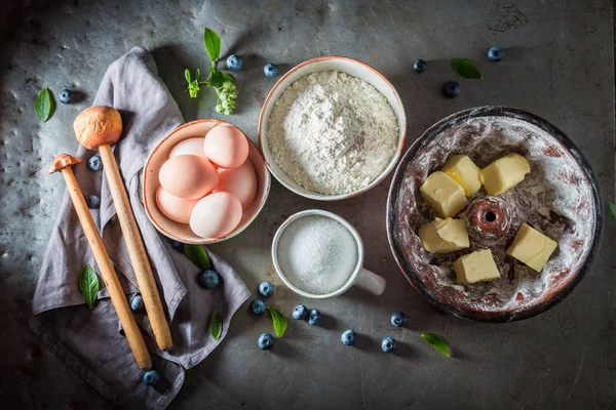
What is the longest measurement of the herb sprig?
3.6in

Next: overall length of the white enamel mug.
4.8in

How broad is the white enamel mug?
3.2in

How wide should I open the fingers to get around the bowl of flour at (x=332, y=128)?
5.8in

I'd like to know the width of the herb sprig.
1.8in

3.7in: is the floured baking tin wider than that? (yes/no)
yes

